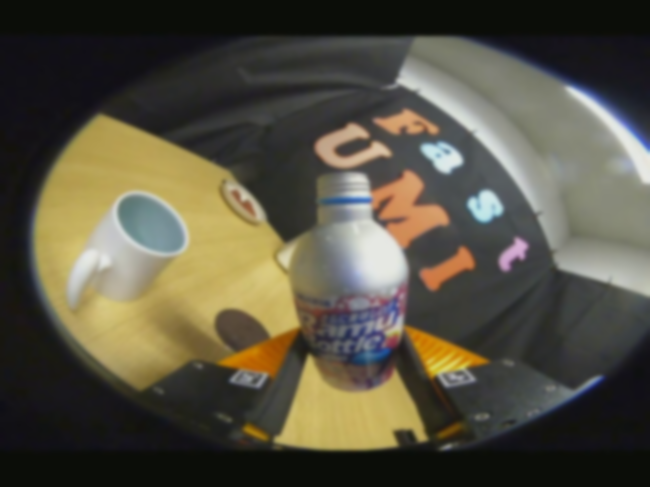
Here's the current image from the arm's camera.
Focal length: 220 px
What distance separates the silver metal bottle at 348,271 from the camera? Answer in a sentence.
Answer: Along the camera's viewing axis, the silver metal bottle at 348,271 is 9.3 cm out.
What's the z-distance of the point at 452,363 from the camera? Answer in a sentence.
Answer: Measured from the camera, the point at 452,363 is 7.7 cm away.
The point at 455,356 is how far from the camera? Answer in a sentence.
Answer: Along the camera's viewing axis, the point at 455,356 is 8.3 cm out.
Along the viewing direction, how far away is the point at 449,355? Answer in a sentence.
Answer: The camera sees the point at 449,355 at a depth of 8.5 cm.
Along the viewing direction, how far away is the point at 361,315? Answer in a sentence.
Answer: From the look of it, the point at 361,315 is 9.7 cm from the camera.
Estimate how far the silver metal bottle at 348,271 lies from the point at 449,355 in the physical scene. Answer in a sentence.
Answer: In the real scene, the point at 449,355 and the silver metal bottle at 348,271 are separated by 7.6 cm, point to point.
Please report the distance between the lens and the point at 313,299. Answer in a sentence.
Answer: The camera sees the point at 313,299 at a depth of 10.0 cm.
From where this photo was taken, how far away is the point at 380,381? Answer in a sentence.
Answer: The camera depth at the point at 380,381 is 11.7 cm.
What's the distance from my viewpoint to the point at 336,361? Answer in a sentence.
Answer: The distance from the camera to the point at 336,361 is 10.9 cm.
